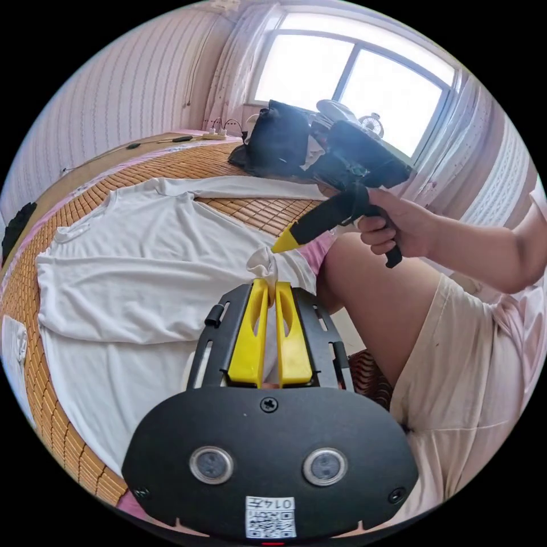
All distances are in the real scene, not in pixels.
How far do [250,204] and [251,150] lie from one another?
467mm

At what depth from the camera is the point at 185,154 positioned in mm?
776

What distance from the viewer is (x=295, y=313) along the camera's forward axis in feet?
0.30

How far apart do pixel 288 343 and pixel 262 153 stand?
3.064ft

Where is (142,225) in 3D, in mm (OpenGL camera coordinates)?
(-372, 150, -336)

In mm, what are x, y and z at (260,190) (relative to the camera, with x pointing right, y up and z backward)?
(-64, 352, -576)

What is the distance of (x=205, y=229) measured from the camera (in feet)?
1.25

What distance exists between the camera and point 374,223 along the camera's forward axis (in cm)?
16.1

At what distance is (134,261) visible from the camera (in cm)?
25.7

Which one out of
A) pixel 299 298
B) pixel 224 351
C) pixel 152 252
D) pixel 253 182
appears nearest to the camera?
pixel 224 351

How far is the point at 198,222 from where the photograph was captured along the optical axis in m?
0.39

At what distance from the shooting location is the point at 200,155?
78.4cm

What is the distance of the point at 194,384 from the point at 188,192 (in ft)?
1.93

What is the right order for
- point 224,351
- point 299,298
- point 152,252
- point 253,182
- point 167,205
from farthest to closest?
1. point 253,182
2. point 167,205
3. point 152,252
4. point 299,298
5. point 224,351

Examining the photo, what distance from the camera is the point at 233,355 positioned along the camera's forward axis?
68 mm

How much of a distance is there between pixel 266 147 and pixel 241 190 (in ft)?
1.28

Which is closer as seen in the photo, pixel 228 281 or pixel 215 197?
pixel 228 281

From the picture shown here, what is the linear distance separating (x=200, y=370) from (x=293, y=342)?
0.152ft

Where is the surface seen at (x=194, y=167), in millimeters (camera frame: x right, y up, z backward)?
(-417, 569, -636)

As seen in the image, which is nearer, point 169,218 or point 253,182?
point 169,218

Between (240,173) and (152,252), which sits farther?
(240,173)

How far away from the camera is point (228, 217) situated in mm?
425

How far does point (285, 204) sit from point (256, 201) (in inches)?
4.48
